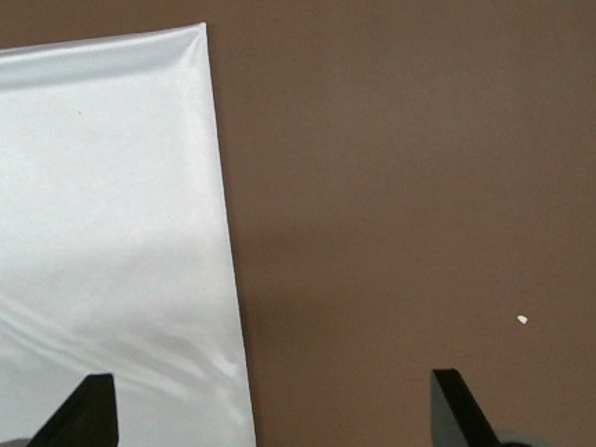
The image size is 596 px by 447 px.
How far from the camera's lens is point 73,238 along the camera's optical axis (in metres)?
0.596

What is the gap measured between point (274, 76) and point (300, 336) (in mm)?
282

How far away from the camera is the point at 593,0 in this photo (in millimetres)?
535

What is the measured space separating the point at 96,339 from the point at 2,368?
4.46 inches

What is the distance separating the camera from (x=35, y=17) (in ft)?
1.892

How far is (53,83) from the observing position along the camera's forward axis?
0.581 m

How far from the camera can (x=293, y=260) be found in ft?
1.914

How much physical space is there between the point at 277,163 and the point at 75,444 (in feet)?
1.516

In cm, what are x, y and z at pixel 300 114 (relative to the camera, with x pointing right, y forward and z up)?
(0.3, 56.8, 11.8)

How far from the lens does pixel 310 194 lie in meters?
0.575

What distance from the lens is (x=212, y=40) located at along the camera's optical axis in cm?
56.6

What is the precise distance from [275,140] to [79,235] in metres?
0.241

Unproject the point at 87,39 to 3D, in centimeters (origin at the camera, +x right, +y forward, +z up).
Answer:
(-23.0, 57.5, 20.2)

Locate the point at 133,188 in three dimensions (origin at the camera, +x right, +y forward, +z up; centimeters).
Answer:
(-17.9, 58.7, 3.8)

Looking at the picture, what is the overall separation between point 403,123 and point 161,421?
0.420m

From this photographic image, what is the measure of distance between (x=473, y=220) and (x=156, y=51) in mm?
385

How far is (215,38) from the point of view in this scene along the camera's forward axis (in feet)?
1.857

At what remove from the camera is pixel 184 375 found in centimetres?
60.3
